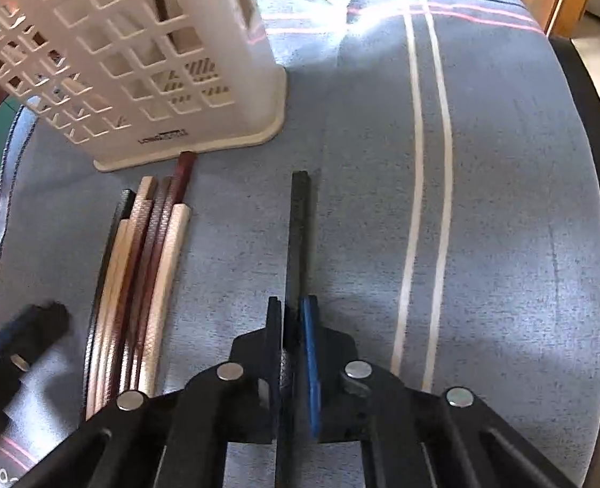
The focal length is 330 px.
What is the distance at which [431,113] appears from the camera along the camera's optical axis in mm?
142

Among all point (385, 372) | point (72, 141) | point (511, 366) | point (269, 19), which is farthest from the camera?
point (269, 19)

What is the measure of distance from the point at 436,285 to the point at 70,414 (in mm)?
205

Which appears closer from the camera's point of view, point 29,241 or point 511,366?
point 511,366

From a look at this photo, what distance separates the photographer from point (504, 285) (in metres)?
0.12

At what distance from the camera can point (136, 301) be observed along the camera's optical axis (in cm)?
14.8

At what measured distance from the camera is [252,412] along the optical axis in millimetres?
71

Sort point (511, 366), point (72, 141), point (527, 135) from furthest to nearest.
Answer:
1. point (72, 141)
2. point (527, 135)
3. point (511, 366)

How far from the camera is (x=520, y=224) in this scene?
0.12 meters

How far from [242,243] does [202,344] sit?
0.05m

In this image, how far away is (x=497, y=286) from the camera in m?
0.12

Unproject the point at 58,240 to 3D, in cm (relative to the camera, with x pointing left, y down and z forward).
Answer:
(15.8, 0.0, 17.4)

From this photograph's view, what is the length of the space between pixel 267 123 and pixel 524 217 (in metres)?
0.13

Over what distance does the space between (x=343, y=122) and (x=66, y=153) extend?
201mm

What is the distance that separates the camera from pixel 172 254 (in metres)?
0.15

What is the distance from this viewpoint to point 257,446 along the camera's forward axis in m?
0.12

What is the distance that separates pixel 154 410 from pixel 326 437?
0.04m

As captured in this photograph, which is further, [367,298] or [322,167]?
[322,167]

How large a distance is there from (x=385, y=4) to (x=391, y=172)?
0.13 meters

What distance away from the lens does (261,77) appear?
0.462ft

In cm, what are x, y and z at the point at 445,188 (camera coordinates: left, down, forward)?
(-6.4, -2.4, 13.2)

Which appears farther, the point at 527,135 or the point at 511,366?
the point at 527,135

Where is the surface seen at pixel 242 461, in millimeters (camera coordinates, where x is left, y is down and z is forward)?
(24, 93, 117)
